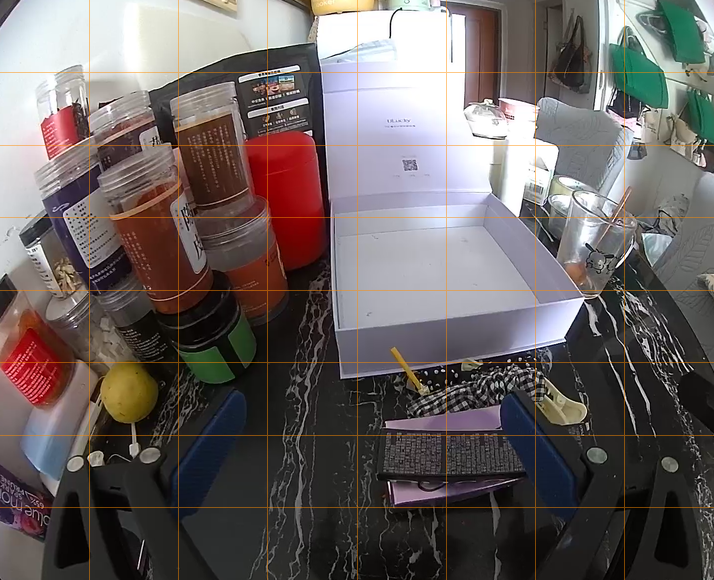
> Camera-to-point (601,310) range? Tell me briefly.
About 276 millimeters from the camera.
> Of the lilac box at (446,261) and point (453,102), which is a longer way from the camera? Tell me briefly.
Point (453,102), by depth.
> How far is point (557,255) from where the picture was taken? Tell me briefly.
The depth is 307 millimeters.
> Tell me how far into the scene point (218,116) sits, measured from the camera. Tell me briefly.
It's roughly 196 millimeters from the lens.
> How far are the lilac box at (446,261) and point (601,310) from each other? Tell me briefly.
Somewhere around 203 millimeters.
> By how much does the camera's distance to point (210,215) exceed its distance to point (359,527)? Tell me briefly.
It's 84 millimeters deeper.
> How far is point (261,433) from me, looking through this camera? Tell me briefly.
Roughly 213 millimeters.
